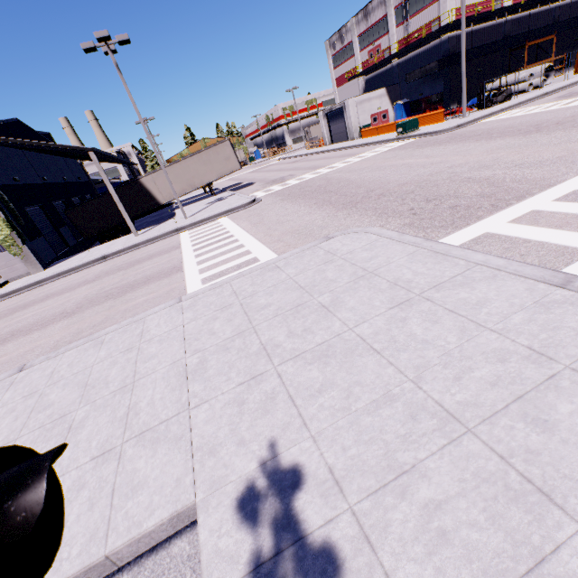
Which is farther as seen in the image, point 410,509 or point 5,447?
point 410,509

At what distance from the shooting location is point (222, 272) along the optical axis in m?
8.96

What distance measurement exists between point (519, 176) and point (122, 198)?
2725 centimetres

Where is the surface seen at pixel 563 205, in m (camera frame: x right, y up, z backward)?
(6.02, 1.84, -6.35)

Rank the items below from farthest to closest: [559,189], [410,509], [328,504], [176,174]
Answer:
[176,174], [559,189], [328,504], [410,509]

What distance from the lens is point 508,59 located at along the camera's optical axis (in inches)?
1342

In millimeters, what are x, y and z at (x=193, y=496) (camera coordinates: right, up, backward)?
(-915, -1990, -2775)

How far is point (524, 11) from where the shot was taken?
107 ft

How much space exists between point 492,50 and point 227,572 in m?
46.9

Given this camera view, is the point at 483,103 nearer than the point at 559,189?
No

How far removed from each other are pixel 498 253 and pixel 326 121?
45909 millimetres

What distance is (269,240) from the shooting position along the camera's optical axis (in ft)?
34.3

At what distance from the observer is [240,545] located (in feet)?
7.61

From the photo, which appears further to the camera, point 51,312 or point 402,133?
point 402,133

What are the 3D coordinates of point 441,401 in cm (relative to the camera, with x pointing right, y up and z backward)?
(153, -113, -290)

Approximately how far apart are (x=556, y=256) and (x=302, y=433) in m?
5.12

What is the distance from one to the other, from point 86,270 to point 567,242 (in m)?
18.8

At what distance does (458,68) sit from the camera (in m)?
32.5

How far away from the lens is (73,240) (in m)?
24.2

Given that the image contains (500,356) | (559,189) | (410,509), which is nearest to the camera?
(410,509)

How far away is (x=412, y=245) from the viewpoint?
6.16 metres

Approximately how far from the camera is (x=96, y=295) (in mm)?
10688

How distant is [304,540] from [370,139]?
3718 cm
